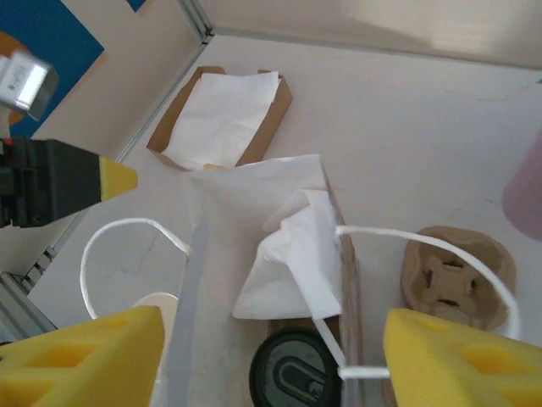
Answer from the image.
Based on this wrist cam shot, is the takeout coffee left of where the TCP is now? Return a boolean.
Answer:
false
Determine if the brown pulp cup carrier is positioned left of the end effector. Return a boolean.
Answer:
false
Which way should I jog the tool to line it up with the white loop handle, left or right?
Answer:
right
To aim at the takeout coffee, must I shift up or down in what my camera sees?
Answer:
Down, in its own frame.
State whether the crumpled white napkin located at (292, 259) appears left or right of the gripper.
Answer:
right
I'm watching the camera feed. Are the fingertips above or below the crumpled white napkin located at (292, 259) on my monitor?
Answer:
The fingertips appear below the crumpled white napkin located at (292, 259) in the shot.
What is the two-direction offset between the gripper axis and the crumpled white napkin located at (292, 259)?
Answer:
You'd move 1.7 cm to the right and 9.6 cm down.
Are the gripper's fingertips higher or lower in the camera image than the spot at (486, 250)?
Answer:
The gripper's fingertips are lower in the camera image.
